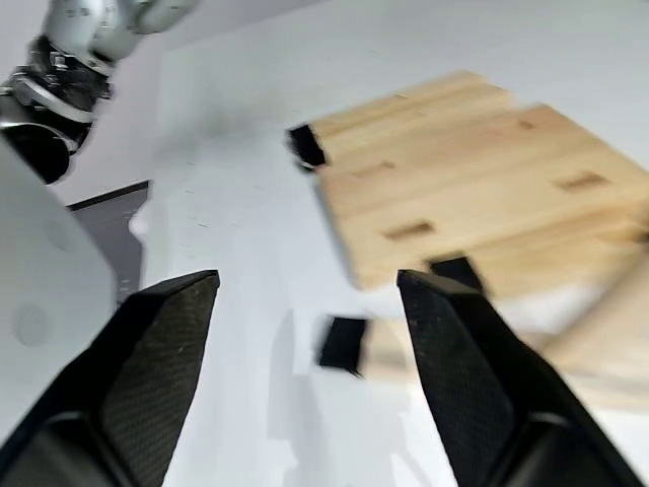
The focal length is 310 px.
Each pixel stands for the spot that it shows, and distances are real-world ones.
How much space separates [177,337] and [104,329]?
1.6 centimetres

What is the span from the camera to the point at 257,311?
0.843ft

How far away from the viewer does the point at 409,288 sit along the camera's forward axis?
0.314ft

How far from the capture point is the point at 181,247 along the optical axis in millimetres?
326

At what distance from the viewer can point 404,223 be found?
0.247 m

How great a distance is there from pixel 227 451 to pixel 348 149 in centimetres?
29.4

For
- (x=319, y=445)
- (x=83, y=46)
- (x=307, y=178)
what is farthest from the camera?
(x=307, y=178)

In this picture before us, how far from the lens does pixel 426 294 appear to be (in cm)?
8.2

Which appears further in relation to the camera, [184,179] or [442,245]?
[184,179]

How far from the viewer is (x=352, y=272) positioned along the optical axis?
259 mm

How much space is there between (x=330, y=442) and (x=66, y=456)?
0.166m

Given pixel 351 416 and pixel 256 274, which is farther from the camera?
pixel 256 274

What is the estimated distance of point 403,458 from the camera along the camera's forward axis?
0.574 feet

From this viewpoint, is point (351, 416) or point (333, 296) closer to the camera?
point (351, 416)

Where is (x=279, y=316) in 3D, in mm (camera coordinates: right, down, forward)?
(-29, 44, 249)

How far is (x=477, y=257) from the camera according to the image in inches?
8.98

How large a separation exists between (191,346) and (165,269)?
255mm

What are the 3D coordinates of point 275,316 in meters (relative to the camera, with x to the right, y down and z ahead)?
(-0.032, 0.044, 0.250)

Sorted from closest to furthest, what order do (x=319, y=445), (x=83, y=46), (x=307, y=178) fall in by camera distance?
(x=319, y=445), (x=83, y=46), (x=307, y=178)

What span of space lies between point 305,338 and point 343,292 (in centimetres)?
4.7

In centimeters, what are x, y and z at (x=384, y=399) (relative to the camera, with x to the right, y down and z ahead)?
(4.4, 8.7, 19.6)

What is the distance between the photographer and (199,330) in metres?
0.088

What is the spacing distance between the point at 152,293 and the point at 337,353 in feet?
0.547
